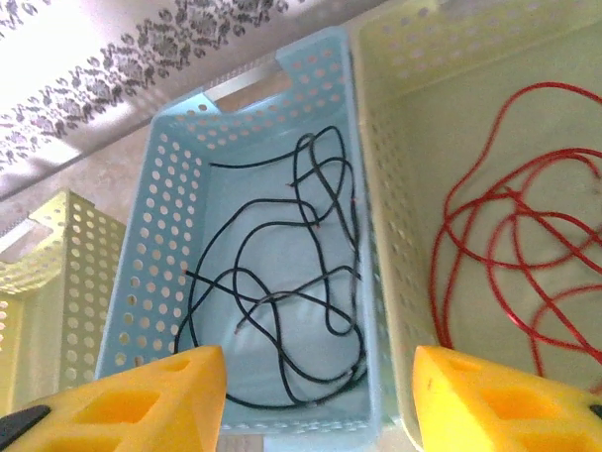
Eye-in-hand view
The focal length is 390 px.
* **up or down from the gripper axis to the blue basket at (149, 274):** Down.
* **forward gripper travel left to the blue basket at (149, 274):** 20.7 cm.
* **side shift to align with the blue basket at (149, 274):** 14.2 cm to the left.
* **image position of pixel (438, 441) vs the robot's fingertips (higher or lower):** Lower.
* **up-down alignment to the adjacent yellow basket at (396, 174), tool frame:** 2.2 cm down.
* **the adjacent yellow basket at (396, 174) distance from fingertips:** 20.7 cm.
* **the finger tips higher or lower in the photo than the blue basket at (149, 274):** Lower.
